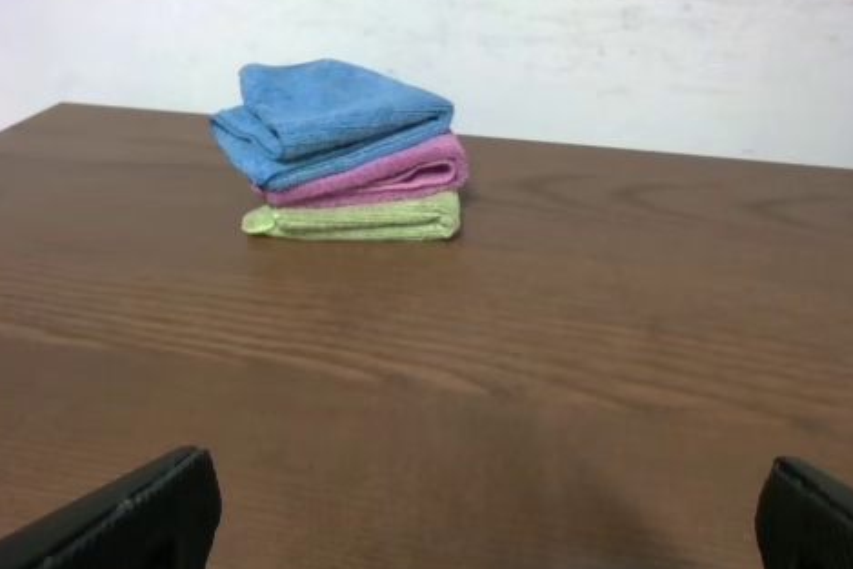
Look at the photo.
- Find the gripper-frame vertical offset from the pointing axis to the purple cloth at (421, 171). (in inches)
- 2.2 inches down
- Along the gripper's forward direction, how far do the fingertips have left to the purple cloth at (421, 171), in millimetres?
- about 369 millimetres
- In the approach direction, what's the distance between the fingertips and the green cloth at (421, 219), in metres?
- about 0.334 metres
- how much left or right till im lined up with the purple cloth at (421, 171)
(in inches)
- 1.9 inches left
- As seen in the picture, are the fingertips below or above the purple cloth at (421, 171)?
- below
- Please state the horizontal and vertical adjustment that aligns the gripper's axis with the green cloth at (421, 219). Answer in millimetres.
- 47 millimetres left / 82 millimetres down
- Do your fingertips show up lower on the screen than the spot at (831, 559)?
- no
